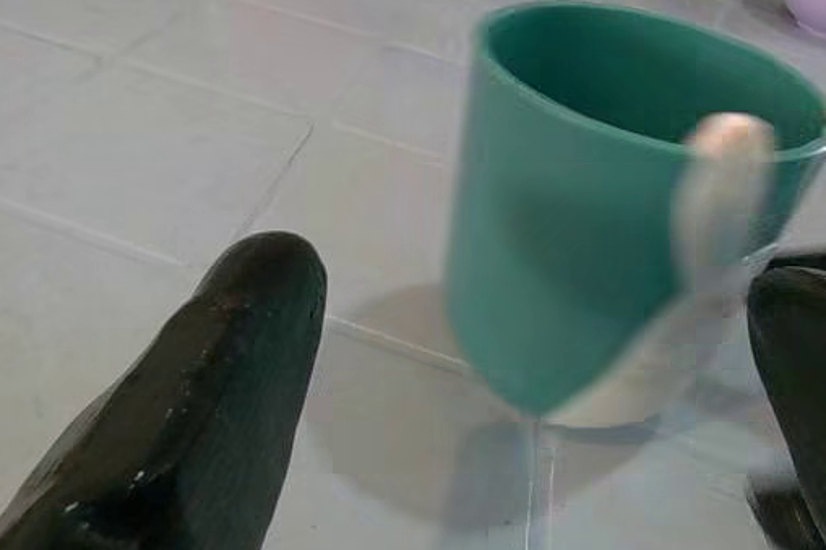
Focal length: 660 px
How long is the teal cup at 559,257 physically? Reply in plain English. Answer: Based on the photo, the length of the teal cup at 559,257 is estimated at 111 millimeters.
Width across the teal cup at 559,257, please. Reply in plain English. Answer: The teal cup at 559,257 measures 73 millimeters across.
